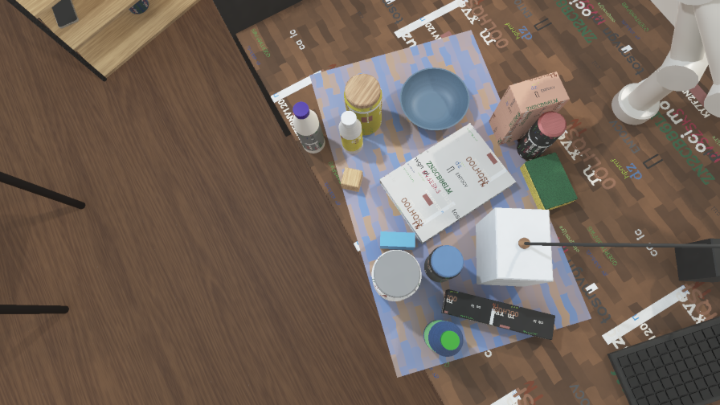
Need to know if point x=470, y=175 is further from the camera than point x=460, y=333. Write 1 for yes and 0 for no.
1
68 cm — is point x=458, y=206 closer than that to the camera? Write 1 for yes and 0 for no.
0
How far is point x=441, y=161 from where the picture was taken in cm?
89.5 cm
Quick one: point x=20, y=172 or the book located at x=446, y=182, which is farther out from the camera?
Point x=20, y=172
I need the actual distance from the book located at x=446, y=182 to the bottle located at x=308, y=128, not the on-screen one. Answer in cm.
30.7 cm
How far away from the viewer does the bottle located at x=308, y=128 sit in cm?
82.2 cm
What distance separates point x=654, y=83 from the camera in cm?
81.7 cm
